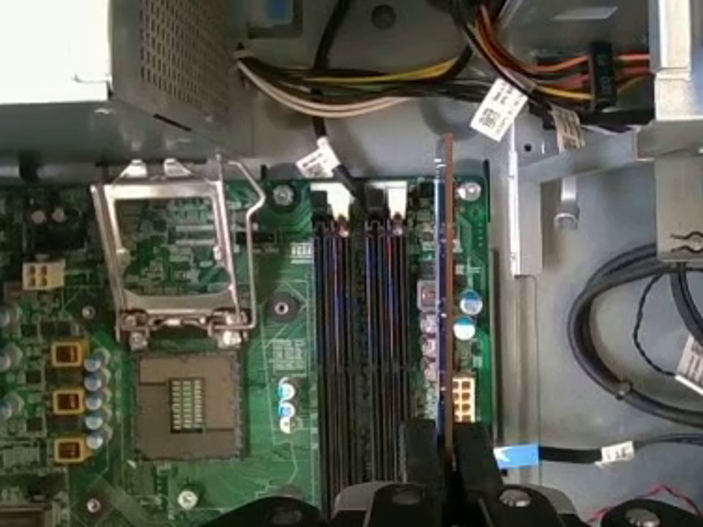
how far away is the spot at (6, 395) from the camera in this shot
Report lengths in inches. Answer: I'd estimate 11.6 in.
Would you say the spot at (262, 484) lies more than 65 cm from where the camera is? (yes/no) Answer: No.
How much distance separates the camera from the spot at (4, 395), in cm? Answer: 29.6 cm or so.
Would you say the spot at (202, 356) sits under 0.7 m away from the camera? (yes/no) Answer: Yes.
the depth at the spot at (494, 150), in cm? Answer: Maybe 29.1 cm.
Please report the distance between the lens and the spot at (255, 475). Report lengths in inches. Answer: The depth is 11.6 in.
